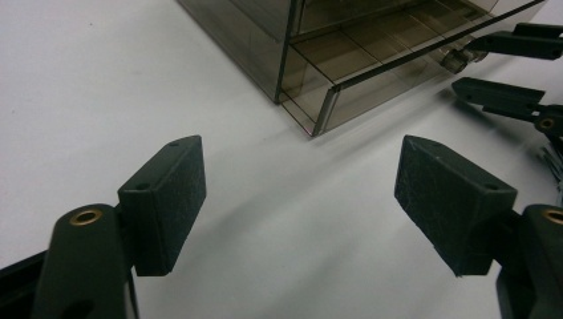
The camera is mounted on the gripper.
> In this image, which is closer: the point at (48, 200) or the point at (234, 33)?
point at (48, 200)
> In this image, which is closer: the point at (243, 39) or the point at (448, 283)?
point at (448, 283)
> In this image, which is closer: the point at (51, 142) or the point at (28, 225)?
point at (28, 225)
